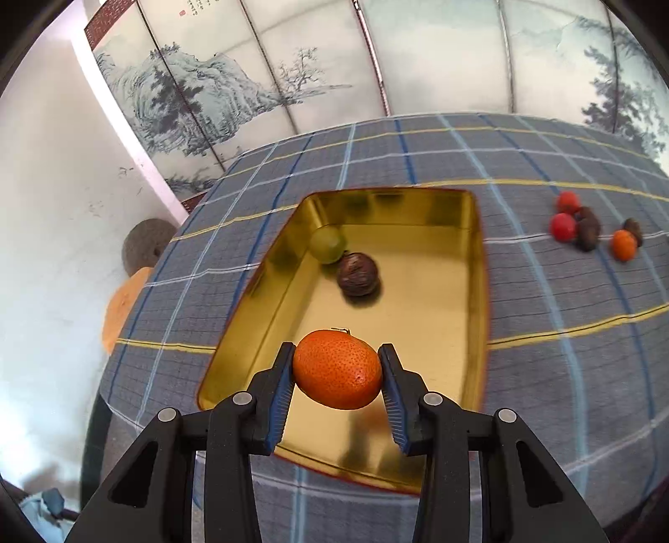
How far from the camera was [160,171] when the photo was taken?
1.288 meters

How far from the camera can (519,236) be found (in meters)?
0.214

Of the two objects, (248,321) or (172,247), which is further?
(172,247)

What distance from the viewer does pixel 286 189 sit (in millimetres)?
397

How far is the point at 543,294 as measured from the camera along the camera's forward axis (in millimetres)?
170

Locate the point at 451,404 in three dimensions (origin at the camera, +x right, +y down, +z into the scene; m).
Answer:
(0.037, 0.038, 0.069)

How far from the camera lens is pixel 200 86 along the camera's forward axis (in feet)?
2.805

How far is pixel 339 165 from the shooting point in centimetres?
40.1

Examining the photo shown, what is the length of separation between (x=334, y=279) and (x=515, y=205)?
232mm

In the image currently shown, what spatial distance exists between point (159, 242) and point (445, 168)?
164.8 cm

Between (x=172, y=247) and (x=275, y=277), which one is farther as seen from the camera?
(x=172, y=247)

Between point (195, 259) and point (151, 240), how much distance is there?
1.346 meters

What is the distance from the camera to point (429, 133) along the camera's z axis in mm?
410

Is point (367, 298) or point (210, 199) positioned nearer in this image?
point (367, 298)

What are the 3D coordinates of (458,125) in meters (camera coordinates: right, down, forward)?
(0.252, -0.323, 0.411)

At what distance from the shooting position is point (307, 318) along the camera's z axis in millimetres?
228

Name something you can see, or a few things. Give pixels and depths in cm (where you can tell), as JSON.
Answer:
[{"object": "gold-lined red tin", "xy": [480, 292]}, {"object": "green fruit", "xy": [328, 243], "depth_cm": 23.9}, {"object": "orange seat", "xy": [121, 304], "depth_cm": 67.5}, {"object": "dark brown fruit", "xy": [358, 274], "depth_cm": 21.4}, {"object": "round stool", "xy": [147, 247], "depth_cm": 127.2}]

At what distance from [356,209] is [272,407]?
22.9cm
